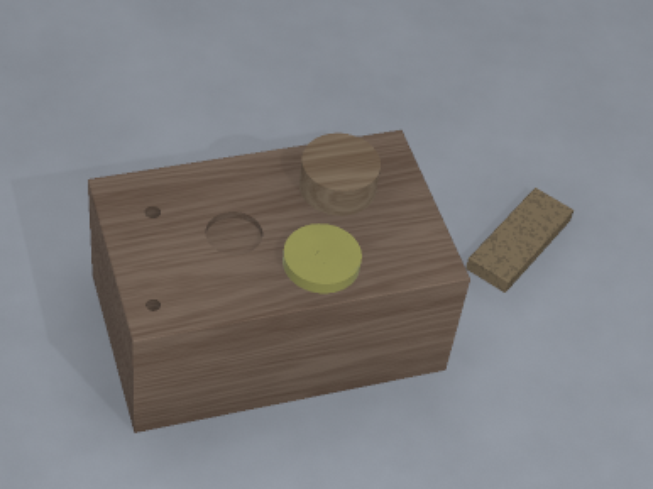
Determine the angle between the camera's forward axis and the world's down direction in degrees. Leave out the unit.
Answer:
41
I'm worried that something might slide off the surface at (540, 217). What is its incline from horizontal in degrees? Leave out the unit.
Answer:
0
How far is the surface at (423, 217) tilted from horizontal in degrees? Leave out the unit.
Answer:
0
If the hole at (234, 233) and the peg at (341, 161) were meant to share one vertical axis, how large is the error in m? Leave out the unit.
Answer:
0.059
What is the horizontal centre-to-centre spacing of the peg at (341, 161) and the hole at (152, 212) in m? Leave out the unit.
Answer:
0.090
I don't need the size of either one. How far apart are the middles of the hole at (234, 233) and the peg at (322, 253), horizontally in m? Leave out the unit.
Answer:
0.043
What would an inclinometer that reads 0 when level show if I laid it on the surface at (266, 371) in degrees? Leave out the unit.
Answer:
90
